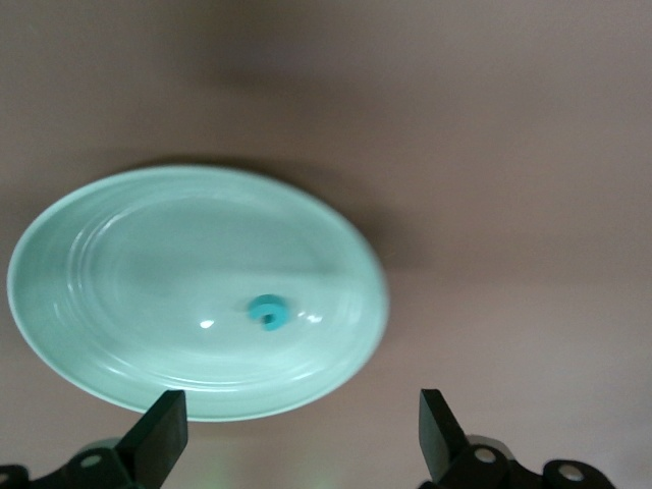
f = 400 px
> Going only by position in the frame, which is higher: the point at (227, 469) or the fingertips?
the fingertips
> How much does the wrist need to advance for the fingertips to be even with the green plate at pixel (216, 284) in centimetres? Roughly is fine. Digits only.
7
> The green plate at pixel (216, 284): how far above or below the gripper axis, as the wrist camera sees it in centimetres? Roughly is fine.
up: 4
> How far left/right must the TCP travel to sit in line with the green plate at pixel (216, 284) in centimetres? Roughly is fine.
left: 5
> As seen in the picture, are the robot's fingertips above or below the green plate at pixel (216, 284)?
below
